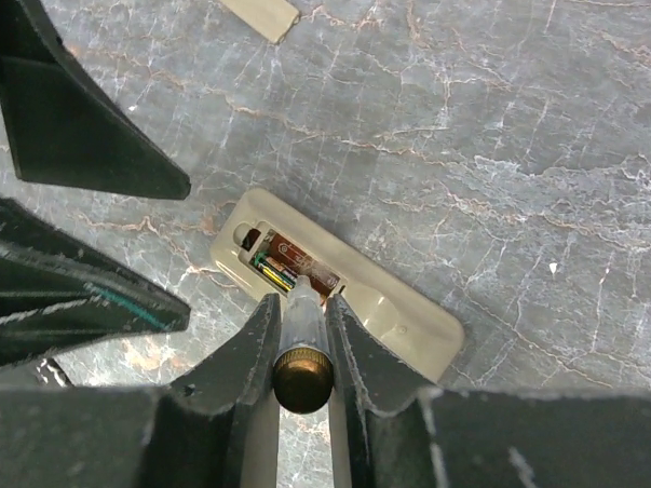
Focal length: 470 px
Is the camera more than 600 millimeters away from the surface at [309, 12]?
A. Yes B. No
B
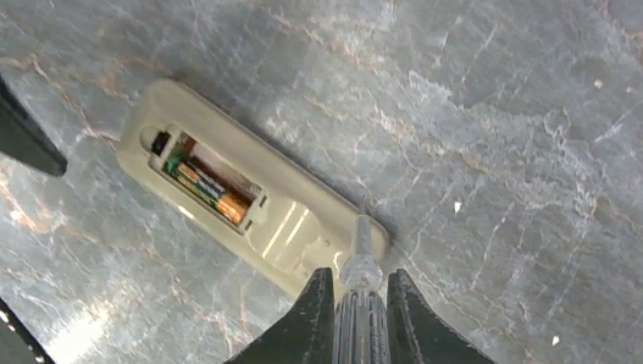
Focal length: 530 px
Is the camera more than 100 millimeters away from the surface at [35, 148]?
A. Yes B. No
A
